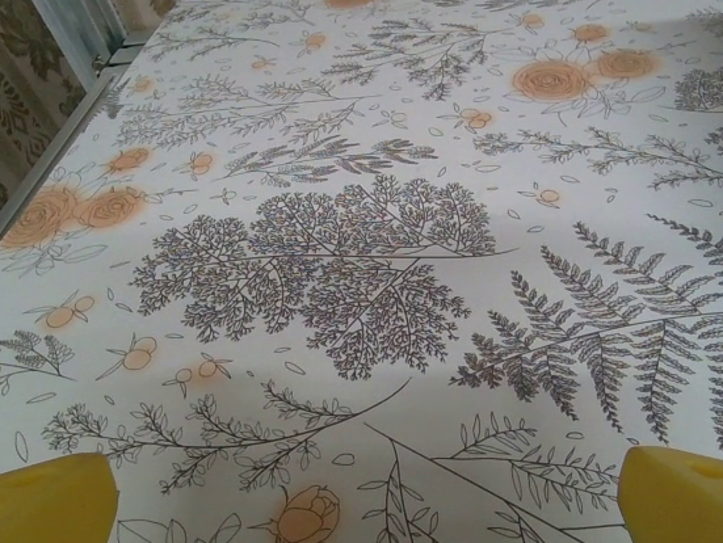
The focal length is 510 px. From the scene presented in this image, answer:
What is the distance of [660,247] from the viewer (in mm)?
198

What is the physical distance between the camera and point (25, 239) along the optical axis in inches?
9.91

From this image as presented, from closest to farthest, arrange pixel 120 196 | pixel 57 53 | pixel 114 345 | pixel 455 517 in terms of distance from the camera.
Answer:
pixel 455 517 < pixel 114 345 < pixel 120 196 < pixel 57 53

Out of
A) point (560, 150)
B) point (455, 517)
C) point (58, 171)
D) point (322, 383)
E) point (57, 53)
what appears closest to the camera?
point (455, 517)

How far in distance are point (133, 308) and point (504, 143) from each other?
0.19 m

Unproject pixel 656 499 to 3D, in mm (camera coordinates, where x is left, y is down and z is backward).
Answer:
(-48, 37, -82)

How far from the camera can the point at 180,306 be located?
0.21 meters

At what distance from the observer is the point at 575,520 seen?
14.1 centimetres

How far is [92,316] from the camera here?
213mm

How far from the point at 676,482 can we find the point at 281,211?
0.19 m

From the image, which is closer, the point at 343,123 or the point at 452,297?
the point at 452,297

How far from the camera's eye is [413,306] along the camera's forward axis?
19.5cm

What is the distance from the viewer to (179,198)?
10.07 inches

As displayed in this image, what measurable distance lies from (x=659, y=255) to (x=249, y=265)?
164mm

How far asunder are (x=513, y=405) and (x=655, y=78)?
0.678 feet

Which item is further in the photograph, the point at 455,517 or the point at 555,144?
the point at 555,144

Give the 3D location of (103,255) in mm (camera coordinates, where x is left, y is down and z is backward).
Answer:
(121, -8, -236)

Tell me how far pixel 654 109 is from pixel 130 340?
0.868 ft

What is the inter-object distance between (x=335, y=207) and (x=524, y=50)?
16.2 centimetres

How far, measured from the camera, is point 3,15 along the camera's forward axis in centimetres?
36.4

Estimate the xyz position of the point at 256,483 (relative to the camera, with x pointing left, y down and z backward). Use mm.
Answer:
(33, 67, -159)

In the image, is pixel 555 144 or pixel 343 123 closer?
pixel 555 144

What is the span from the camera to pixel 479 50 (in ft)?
1.02
